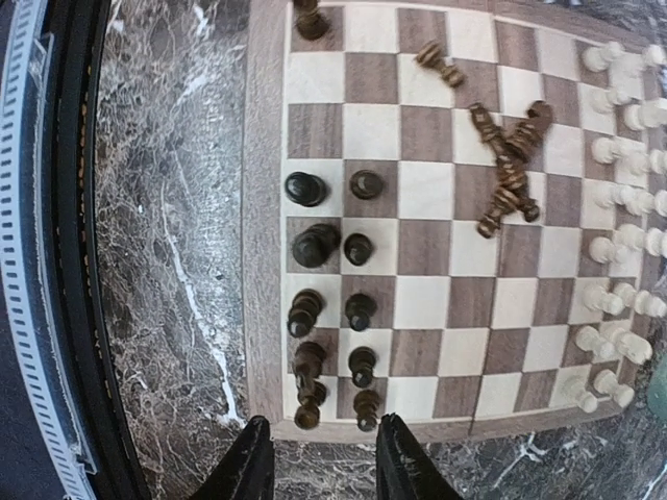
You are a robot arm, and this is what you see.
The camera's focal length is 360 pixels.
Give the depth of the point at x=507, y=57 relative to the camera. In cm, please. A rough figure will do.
17
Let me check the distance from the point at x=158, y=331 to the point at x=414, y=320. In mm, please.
173
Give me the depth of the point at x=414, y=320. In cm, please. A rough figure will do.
19
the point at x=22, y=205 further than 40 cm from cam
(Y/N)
N
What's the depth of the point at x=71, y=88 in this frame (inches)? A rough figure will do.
8
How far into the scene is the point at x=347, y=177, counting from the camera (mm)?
184
